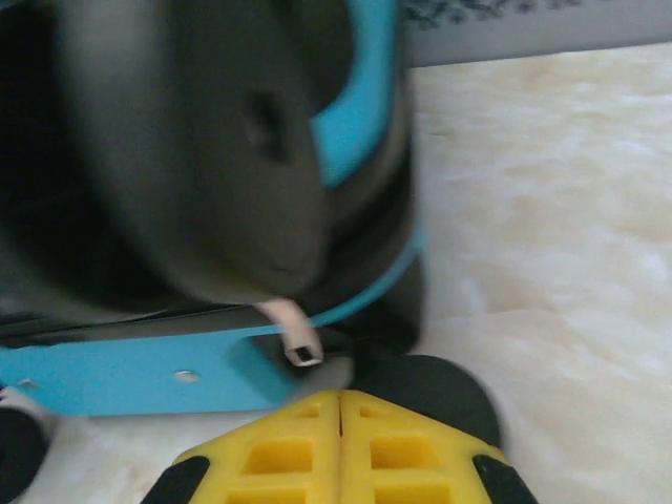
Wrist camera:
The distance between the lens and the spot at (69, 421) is 279 millimetres.
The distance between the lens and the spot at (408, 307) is 184 millimetres.
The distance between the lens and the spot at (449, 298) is 228 millimetres.
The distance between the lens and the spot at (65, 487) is 243 millimetres.
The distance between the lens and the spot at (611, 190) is 234 millimetres.
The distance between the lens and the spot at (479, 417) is 142 millimetres.
